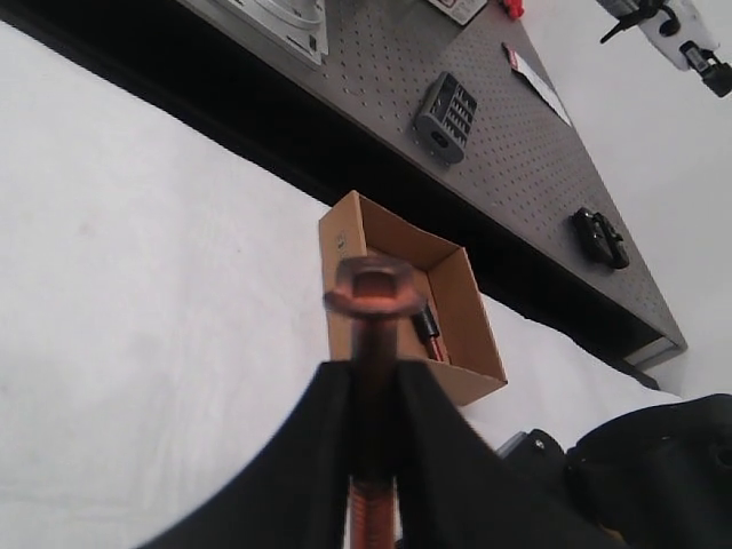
[INFO] the point at [152, 125] observed depth (inches): 16.7
[INFO] greater camera distance (the point at [470, 493], the point at [223, 434]): point at [223, 434]
[INFO] the point at [639, 251] distance to camera (inches): 41.1
[INFO] camera-to-point at [110, 204] distance (inches): 14.2
[INFO] depth to the point at [510, 98] (inches): 39.8
[INFO] the point at [583, 146] camera distance (inches): 48.3
